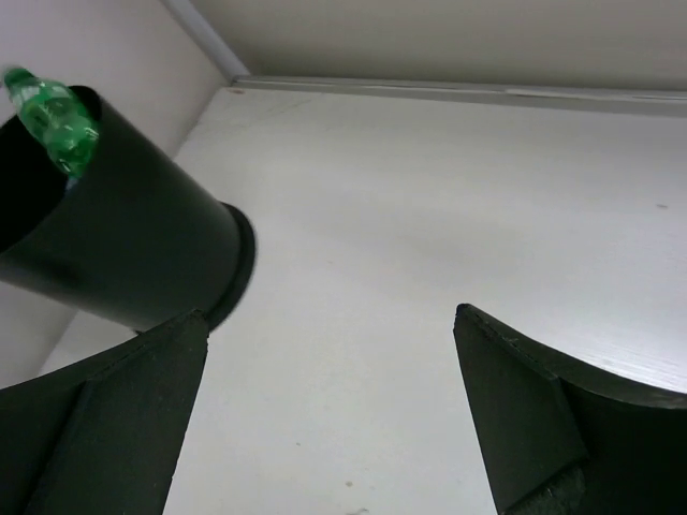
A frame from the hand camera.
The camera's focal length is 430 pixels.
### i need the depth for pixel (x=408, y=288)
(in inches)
Approximately 19.1 inches

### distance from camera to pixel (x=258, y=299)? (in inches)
Approximately 21.8 inches

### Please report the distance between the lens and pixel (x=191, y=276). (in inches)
Approximately 19.8 inches

